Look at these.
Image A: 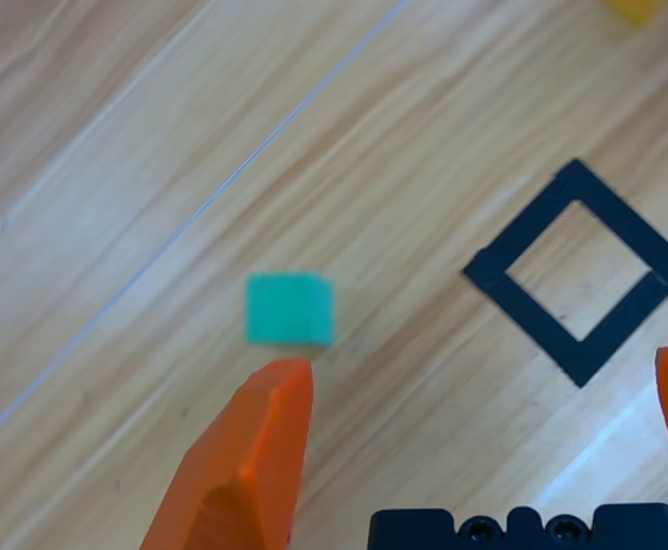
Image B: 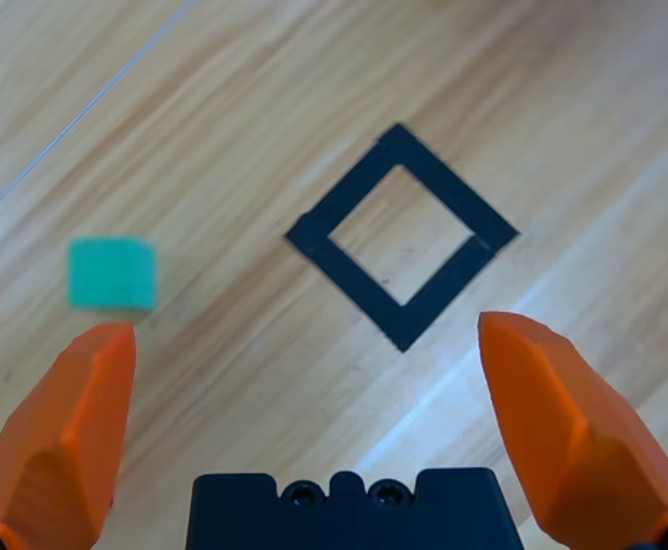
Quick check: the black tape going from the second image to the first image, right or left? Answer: right
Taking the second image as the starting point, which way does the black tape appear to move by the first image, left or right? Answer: right
